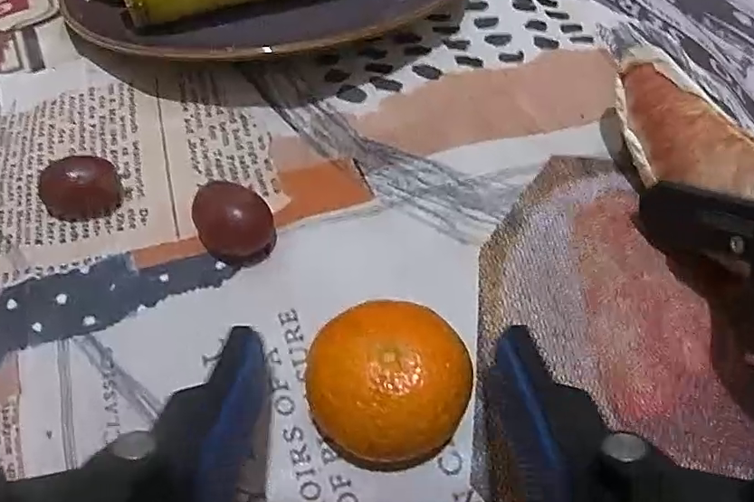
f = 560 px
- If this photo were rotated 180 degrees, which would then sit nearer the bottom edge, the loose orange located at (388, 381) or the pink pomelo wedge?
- the pink pomelo wedge
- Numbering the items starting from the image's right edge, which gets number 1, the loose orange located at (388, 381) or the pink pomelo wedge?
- the pink pomelo wedge
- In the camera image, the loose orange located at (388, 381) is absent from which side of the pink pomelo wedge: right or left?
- right
